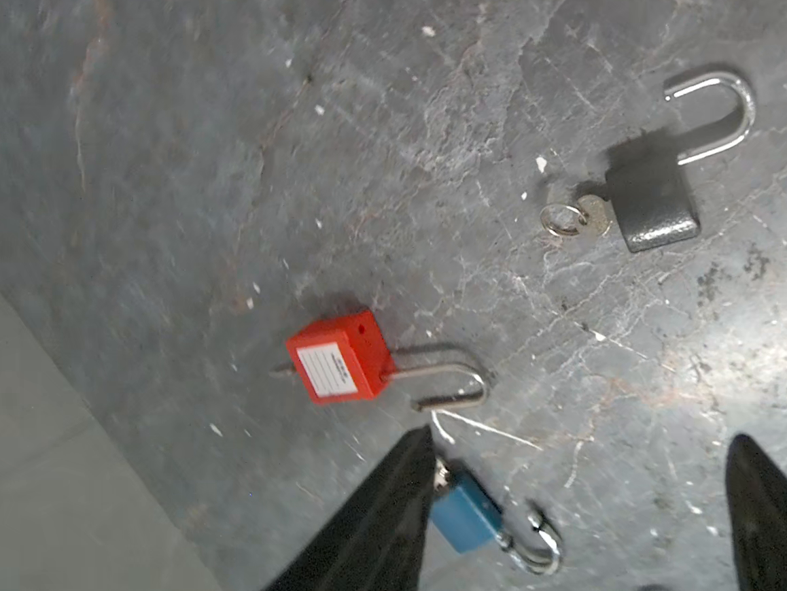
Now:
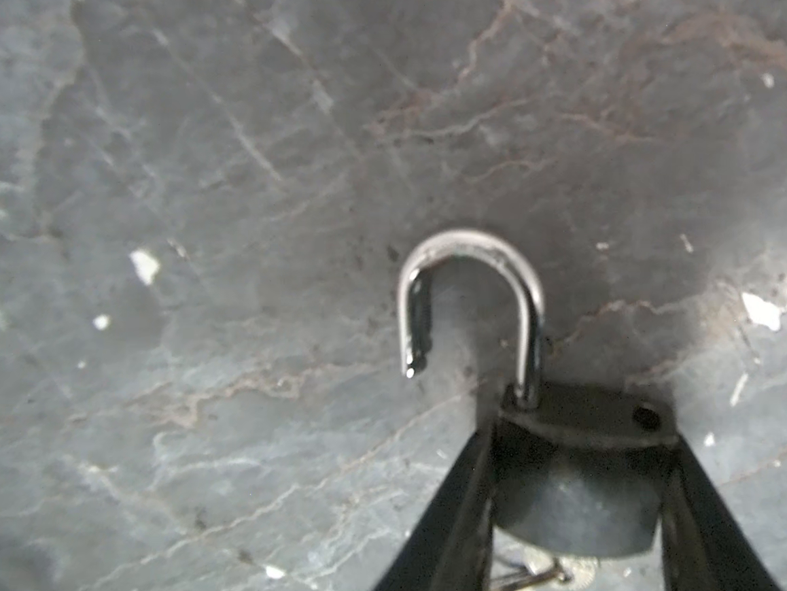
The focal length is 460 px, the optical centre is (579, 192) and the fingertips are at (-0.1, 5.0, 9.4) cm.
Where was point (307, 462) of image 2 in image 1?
[612, 259]
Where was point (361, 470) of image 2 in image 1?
[639, 261]
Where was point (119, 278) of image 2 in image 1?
[531, 172]
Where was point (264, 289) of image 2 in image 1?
[588, 163]
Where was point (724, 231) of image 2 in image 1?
out of view
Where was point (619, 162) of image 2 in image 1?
[742, 56]
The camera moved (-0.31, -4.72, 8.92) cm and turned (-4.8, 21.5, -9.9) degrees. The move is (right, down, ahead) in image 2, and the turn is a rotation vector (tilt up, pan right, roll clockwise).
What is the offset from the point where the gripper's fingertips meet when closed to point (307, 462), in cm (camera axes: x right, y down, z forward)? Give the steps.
Same point in image 1: (612, 259)
Lens distortion: small
With the camera's turn undone = (612, 259) rotated by (4.8, -21.5, 9.9) degrees = (427, 211)
Parallax in y = 211 - 462 = -251 px
Pixels from centre = 211 - 192 = 19 px
Depth = (focal length × move down - pixels from centre × move ahead) / parallax = (460 × (-4.72) - 19 × 8.92) / (-251) = (-2171.2 - 169.48) / (-251) = -2340.68 / (-251) = 9.3 cm
Right of the camera ≈ -5.5 cm
Down from the camera ≈ 5.1 cm
Offset = (right, down, depth) - fingertips = (-5.5, 5.1, 9.3) - (-0.1, 5.0, 9.4) = (-5.4, 0.1, -0.1) cm
If I closed now, would that point be between the fingertips? no
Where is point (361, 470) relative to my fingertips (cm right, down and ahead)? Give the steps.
Same point in image 1: (639, 261)
Lens distortion: small
With the camera's turn undone = (639, 261) rotated by (4.8, -21.5, 9.9) degrees = (455, 217)
Parallax in y = 217 - 470 = -253 px
Pixels from centre = 217 - 192 = 25 px
Depth = (focal length × move down - pixels from centre × move ahead) / parallax = (460 × (-4.72) - 25 × 8.92) / (-253) = (-2171.2 - 223) / (-253) = -2394.2 / (-253) = 9.5 cm
Right of the camera ≈ -4.5 cm
Down from the camera ≈ 5.4 cm
Offset = (right, down, depth) - fingertips = (-4.5, 5.4, 9.5) - (-0.1, 5.0, 9.4) = (-4.4, 0.4, 0.1) cm
If I closed now, would that point be between the fingertips? maybe
